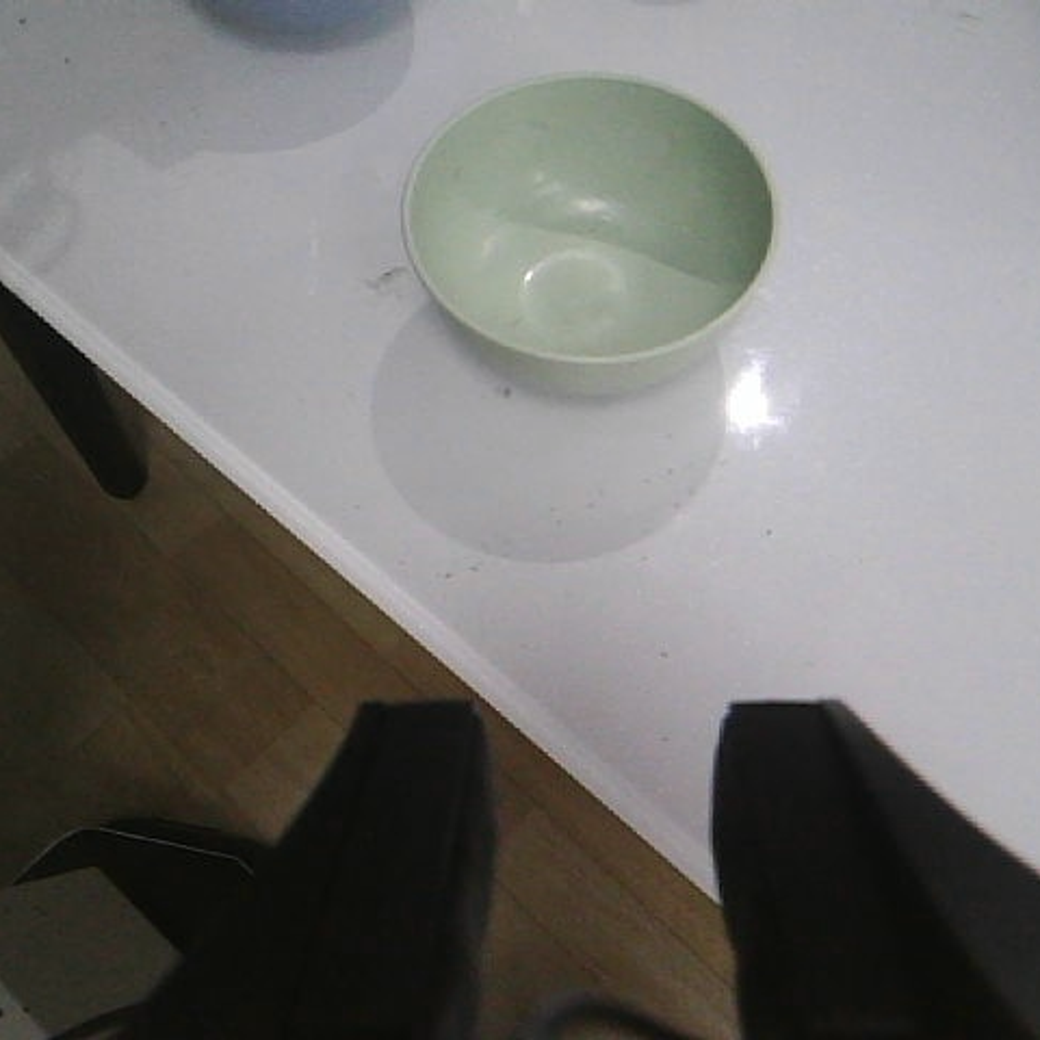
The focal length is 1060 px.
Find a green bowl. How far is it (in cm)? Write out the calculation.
Location: (588, 217)
Edge pixels: (454, 121), (723, 323)
Size in pixels = sqrt((723 - 454)^2 + (323 - 121)^2) = 336 px
Real size ≈ 12.4 cm
Depth = focal length * real size / size in pixels = 1060 * 12.4 / 336 = 39.1 cm
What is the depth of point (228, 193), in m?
0.456
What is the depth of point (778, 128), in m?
0.480
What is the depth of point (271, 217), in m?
0.451
